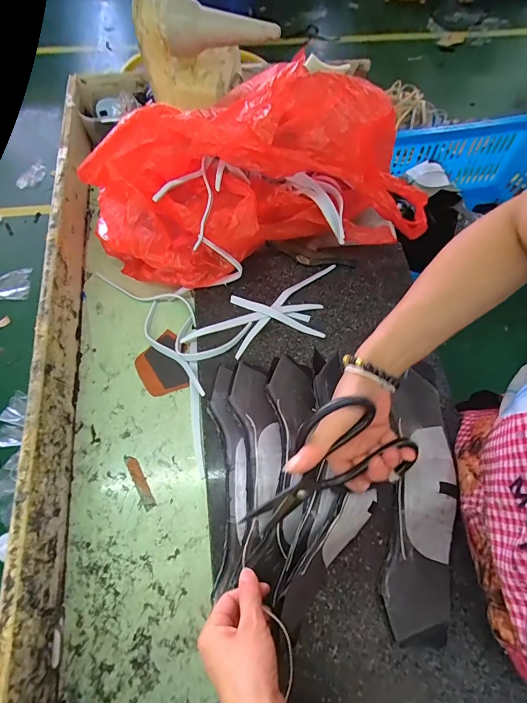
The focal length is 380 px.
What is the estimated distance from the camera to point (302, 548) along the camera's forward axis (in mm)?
389

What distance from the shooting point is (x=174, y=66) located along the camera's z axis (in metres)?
0.568

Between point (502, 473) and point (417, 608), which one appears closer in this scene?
point (502, 473)

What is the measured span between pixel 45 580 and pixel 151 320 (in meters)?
0.351

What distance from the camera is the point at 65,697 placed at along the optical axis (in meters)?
0.409

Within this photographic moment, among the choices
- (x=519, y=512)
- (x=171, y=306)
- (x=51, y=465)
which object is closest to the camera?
(x=519, y=512)

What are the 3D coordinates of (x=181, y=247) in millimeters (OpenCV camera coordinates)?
(-120, -152, 555)

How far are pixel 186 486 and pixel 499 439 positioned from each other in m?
0.361

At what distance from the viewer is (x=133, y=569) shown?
0.457 meters

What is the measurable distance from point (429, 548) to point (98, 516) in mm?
401

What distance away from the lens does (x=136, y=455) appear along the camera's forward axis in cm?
50.7

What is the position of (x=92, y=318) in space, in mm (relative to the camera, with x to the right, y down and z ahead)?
(-264, -51, 586)

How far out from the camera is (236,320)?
550mm

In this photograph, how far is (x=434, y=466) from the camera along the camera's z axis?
447mm

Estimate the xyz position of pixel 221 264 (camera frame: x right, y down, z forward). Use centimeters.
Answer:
(-6.0, -12.4, 54.5)

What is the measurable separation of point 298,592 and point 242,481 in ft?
0.440

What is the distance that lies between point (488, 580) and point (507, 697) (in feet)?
0.426

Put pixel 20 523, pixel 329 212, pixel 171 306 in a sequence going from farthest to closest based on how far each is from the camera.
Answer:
pixel 171 306 > pixel 329 212 > pixel 20 523

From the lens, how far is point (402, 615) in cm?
41.2

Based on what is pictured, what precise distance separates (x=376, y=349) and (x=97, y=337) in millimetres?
420

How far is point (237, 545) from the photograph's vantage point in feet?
1.365

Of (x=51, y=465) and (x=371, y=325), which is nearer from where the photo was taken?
(x=51, y=465)

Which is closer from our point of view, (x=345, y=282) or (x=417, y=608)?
(x=417, y=608)
